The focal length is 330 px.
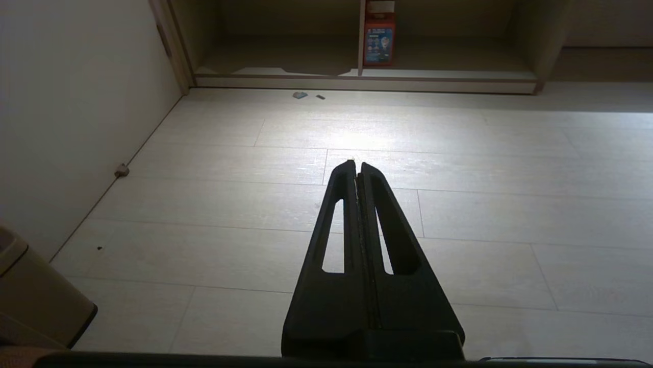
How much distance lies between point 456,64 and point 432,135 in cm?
49.9

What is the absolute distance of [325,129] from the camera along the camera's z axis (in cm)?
133.6

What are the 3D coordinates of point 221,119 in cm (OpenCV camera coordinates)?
(-45.2, -28.6, 140.0)

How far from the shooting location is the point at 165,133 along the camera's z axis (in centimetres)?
134.5

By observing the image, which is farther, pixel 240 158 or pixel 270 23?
pixel 270 23

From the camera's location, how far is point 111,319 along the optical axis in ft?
2.636

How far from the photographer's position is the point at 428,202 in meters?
1.044

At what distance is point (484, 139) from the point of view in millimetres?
1265

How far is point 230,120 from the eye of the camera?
1.392 m

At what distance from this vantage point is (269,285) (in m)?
0.854

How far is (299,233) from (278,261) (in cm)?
10.5

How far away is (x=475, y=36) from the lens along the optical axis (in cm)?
177.1

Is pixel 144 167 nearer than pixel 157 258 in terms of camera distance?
No

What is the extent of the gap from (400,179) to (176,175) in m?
0.780

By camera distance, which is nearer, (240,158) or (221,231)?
(221,231)

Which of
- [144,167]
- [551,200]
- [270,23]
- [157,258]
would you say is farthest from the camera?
[270,23]

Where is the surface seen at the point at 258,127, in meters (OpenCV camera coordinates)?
(-0.285, -0.244, 1.352)

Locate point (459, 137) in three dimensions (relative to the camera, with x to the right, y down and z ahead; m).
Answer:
(0.507, -0.194, 1.279)

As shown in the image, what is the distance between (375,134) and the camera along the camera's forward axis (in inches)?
51.41

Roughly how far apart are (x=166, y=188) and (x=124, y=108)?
349mm

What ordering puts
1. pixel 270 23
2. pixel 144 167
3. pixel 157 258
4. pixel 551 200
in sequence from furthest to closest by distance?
1. pixel 270 23
2. pixel 144 167
3. pixel 551 200
4. pixel 157 258

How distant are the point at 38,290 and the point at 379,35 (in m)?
1.452

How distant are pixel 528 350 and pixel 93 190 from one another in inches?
50.76
